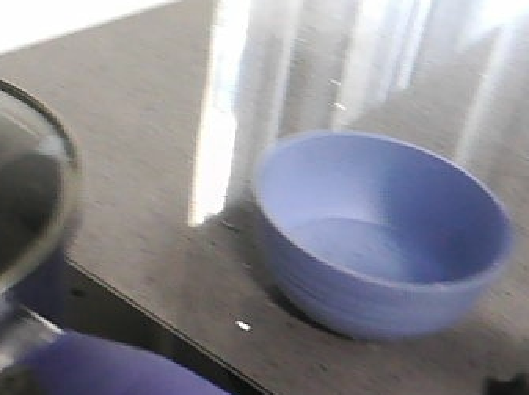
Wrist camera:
Question: In this image, is the periwinkle ribbed bowl at 382,239 narrower than 8cm? (yes/no)
Answer: no

Question: How far back from the lens is the periwinkle ribbed bowl at 382,239? Use cm. Digits only.
Answer: 49.7

